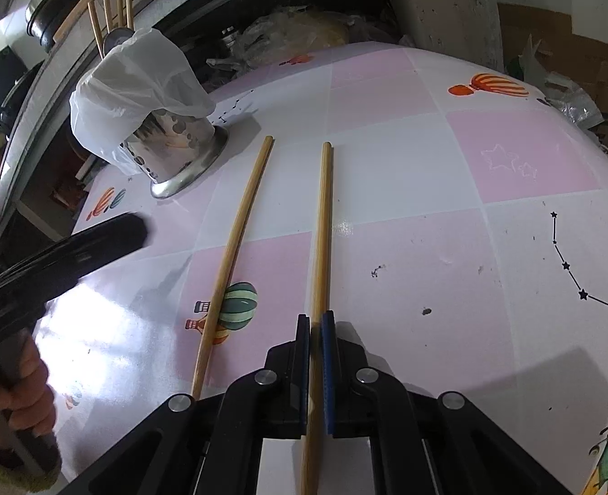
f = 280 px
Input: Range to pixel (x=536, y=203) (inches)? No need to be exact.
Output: 5 in
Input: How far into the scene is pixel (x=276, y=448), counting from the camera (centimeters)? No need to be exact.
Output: 11 cm
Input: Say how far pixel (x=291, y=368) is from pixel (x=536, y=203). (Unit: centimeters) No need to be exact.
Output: 15 cm
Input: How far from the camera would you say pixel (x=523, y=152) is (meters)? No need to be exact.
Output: 0.13 m
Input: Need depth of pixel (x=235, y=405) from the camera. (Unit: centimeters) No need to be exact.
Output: 7 cm
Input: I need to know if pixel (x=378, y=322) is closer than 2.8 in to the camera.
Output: no
